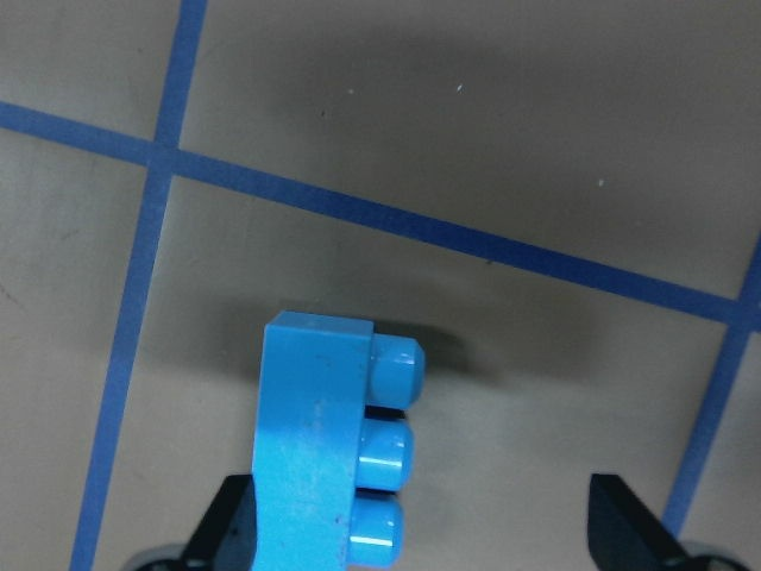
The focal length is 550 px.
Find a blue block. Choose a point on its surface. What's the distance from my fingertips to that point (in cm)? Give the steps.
Where the fingertips would meet: pixel (426, 485), depth ≈ 16.0 cm
Blue block: pixel (328, 368), depth ≈ 19.3 cm
Ahead = object depth - fingertip depth = 19.3 - 16.0 = 3.3 cm
Right of the fingertips ≈ -3.2 cm
Down from the fingertips ≈ -2.9 cm
Total distance = sqrt(ahead^2 + right^2 + down^2) = sqrt(3.3^2 + (-3.2)^2 + (-2.9)^2) = 5.4 cm
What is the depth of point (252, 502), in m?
0.143
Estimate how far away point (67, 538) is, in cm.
23.4
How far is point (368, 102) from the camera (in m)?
0.209
